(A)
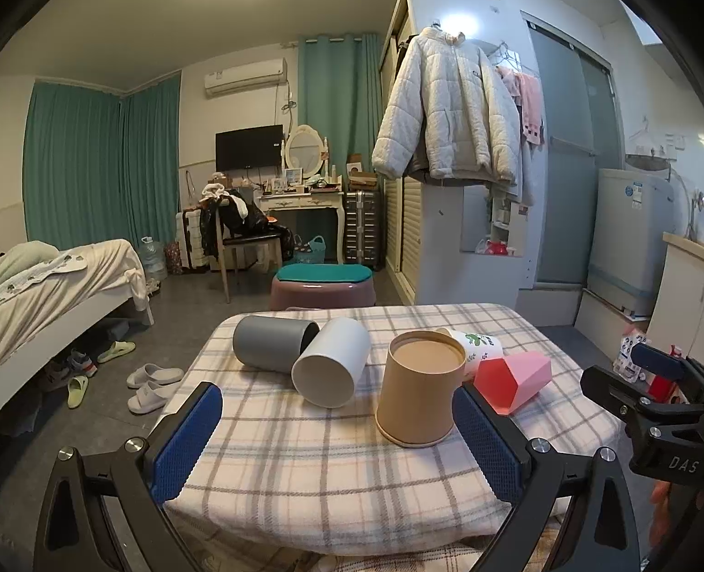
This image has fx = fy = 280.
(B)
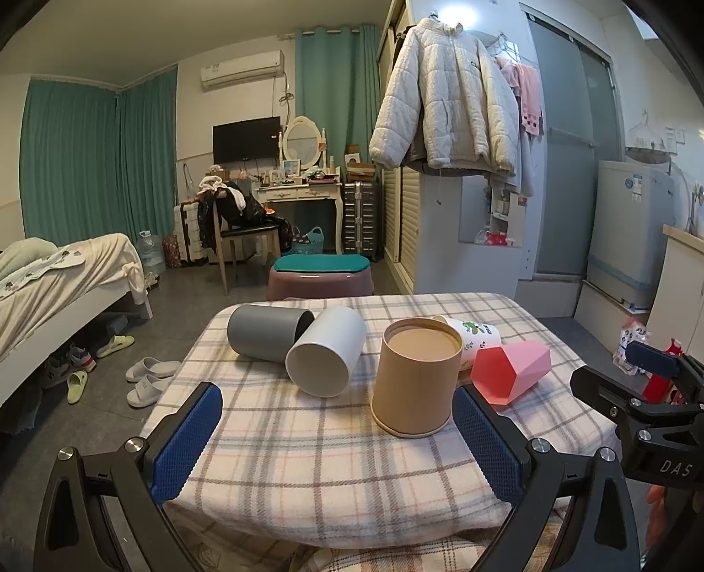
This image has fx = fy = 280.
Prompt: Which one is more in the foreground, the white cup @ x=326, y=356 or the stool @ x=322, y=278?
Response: white cup

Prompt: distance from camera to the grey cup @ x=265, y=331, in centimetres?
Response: 32

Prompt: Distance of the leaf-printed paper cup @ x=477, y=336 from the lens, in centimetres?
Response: 30

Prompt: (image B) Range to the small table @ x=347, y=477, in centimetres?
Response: 19

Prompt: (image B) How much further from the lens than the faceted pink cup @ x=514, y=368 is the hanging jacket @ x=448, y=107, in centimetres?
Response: 67

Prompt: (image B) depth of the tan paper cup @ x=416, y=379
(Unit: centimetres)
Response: 22

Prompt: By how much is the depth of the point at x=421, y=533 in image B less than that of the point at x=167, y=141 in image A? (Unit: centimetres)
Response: 233

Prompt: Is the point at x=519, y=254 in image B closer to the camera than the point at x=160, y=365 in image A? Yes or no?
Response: no

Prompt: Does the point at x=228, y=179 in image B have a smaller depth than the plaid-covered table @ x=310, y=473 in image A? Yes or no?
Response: no

